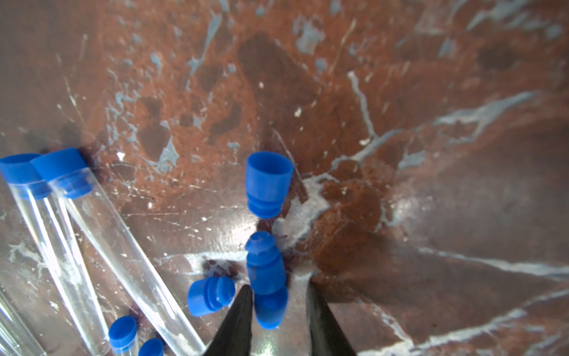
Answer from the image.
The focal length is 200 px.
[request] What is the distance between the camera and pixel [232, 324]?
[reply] ~0.07 meters
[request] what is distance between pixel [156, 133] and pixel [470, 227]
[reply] ~0.12 meters
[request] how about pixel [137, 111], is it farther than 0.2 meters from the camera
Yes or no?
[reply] No
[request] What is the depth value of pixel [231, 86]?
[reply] ~0.07 meters
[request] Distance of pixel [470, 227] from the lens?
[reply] ~0.07 meters
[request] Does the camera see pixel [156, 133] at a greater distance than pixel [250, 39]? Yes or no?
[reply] Yes
